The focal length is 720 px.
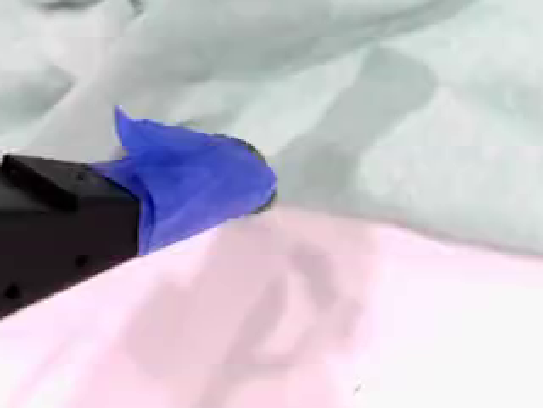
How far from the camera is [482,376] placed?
15.3cm

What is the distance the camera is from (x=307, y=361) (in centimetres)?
17.6

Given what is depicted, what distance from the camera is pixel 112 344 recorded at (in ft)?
0.688

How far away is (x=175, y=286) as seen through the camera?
20.1 cm

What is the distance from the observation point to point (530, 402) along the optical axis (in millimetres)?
147
